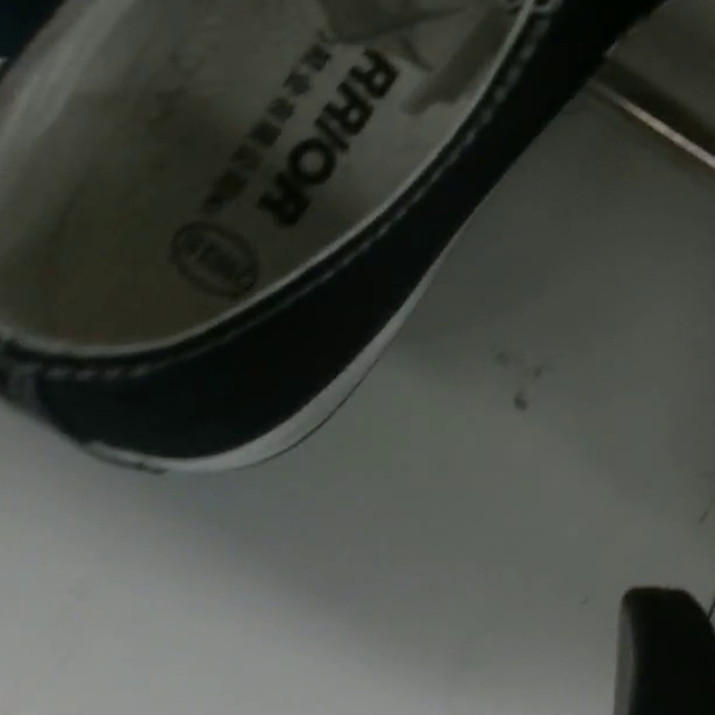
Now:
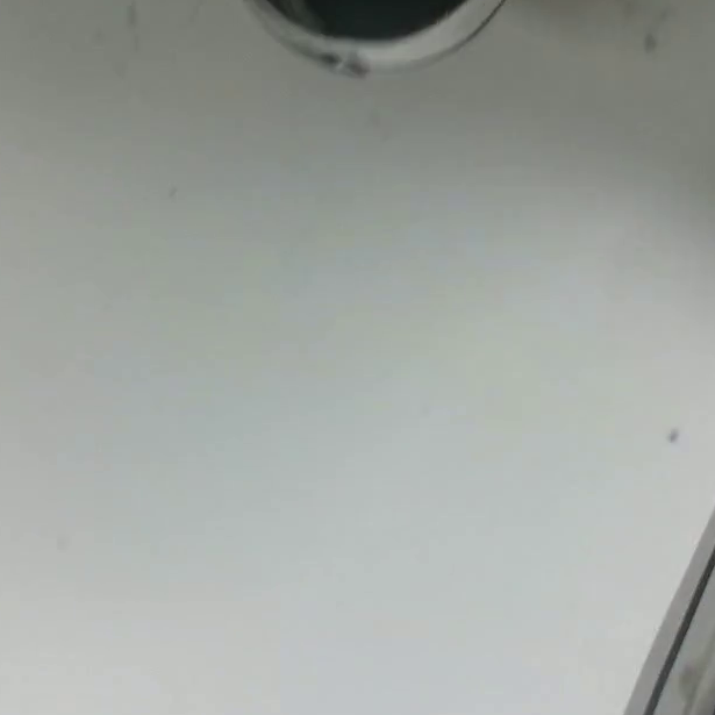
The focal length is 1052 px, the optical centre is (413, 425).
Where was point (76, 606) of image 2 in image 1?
out of view
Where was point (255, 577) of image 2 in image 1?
out of view
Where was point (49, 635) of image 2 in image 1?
out of view
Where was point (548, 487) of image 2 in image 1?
out of view
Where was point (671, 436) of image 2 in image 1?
out of view
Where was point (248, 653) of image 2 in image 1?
out of view
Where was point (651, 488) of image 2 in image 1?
out of view
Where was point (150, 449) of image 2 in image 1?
out of view
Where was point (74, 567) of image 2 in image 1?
out of view
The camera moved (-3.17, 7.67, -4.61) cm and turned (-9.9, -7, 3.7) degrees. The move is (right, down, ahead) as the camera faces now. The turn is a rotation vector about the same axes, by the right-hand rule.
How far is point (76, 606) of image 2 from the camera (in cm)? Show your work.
Match in image 1: out of view, so can't triangulate
Estimated depth ≈ 35.3 cm
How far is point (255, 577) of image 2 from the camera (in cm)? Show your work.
Match in image 1: out of view, so can't triangulate
Estimated depth ≈ 34.2 cm
